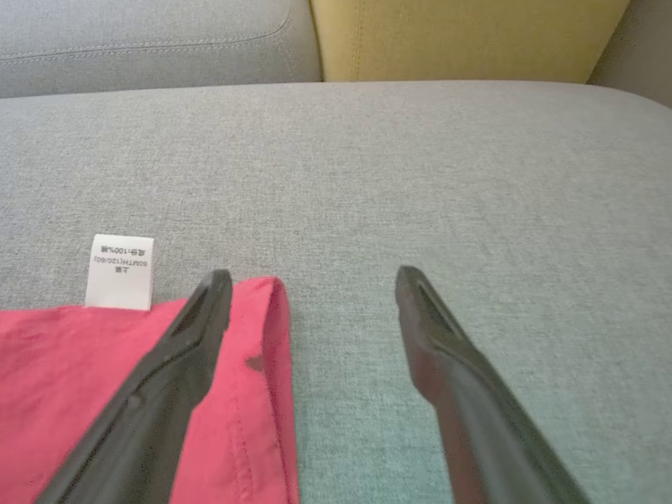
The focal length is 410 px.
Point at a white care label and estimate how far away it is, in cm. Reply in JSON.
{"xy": [119, 271], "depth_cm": 18.7}
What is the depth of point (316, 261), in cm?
20.1
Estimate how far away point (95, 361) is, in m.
0.157
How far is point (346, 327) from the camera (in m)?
0.179
